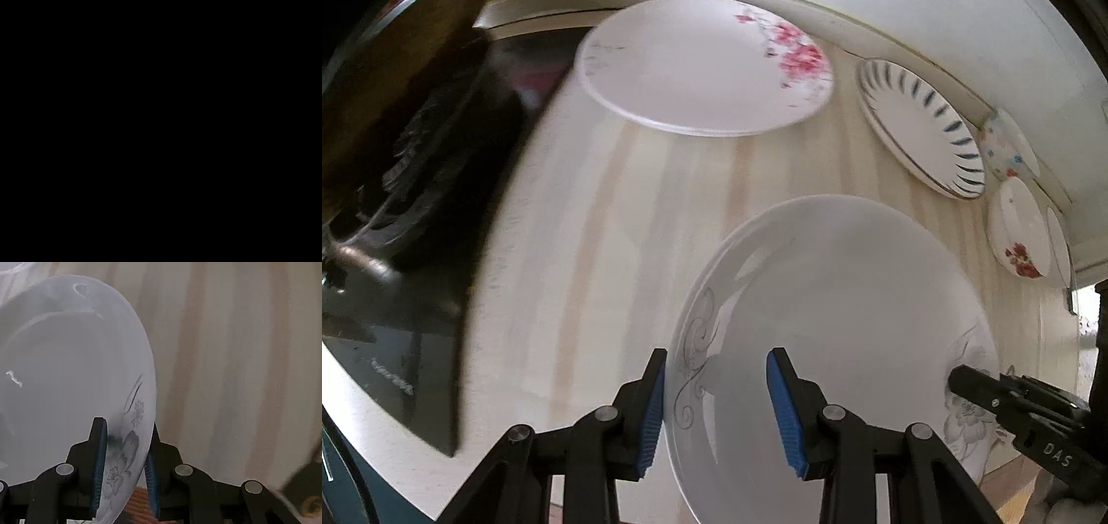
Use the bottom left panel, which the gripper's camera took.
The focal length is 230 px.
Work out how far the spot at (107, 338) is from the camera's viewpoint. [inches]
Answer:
5.1 in
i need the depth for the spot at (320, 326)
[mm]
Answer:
124 mm
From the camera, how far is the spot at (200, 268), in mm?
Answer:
152 mm
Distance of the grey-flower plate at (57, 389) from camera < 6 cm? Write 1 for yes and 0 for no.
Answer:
0
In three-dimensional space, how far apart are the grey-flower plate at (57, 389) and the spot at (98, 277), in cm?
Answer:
10.7 cm
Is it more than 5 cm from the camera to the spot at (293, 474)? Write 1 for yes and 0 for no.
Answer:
1
